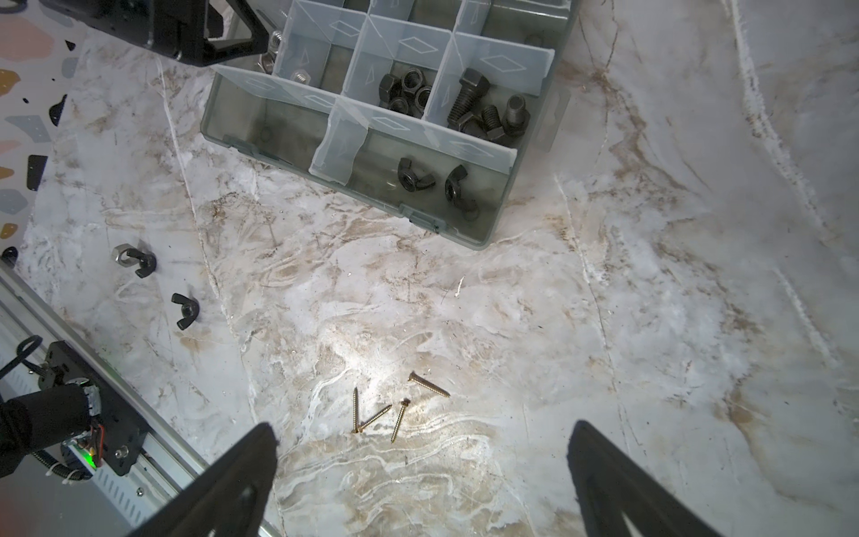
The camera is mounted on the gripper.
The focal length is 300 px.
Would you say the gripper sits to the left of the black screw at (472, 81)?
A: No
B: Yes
B
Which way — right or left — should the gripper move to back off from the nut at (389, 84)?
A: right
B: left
A
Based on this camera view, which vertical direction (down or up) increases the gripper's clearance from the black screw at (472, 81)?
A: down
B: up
A
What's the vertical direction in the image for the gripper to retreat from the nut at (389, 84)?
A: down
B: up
A
